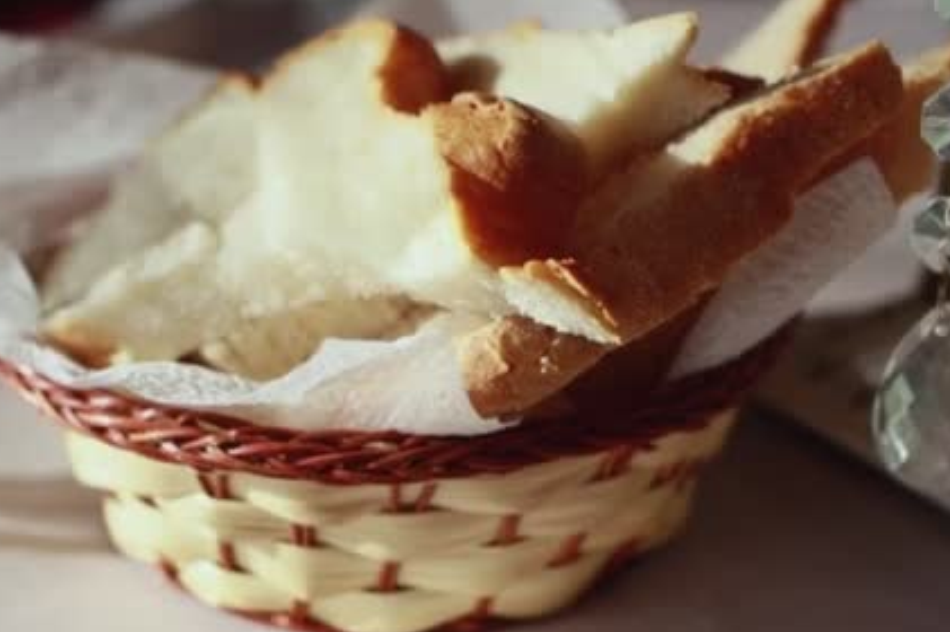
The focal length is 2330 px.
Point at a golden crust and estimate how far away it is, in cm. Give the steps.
Location: (687, 231)
Opposite edges: (479, 407), (890, 59)
Size in pixels = sqrt((890 - 479)**2 + (407 - 59)**2) = 539 px
Physical size ~ 14.1 cm
Depth = focal length * physical size / size in pixels = 2330 * 14.1 / 539 = 61.0 cm
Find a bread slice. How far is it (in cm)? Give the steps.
Location: (348, 206)
Opposite edges: (46, 328), (556, 125)
Size in pixels = sqrt((556 - 46)**2 + (328 - 125)**2) = 549 px
Physical size ~ 15.5 cm
Depth = focal length * physical size / size in pixels = 2330 * 15.5 / 549 = 65.8 cm
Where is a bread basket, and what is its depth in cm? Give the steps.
Location: (396, 504)
Opposite edges: (104, 511), (693, 490)
Size in pixels = sqrt((693 - 104)**2 + (511 - 490)**2) = 589 px
Physical size ~ 16.0 cm
Depth = focal length * physical size / size in pixels = 2330 * 16.0 / 589 = 63.3 cm
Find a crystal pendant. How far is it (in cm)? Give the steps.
Location: (935, 405)
Opposite edges: (930, 488), (944, 303)
Size in pixels = sqrt((944 - 930)**2 + (488 - 303)**2) = 186 px
Physical size ~ 5.1 cm
Depth = focal length * physical size / size in pixels = 2330 * 5.1 / 186 = 63.9 cm
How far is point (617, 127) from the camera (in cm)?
64.7
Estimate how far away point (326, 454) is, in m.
0.599
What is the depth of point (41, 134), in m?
0.783
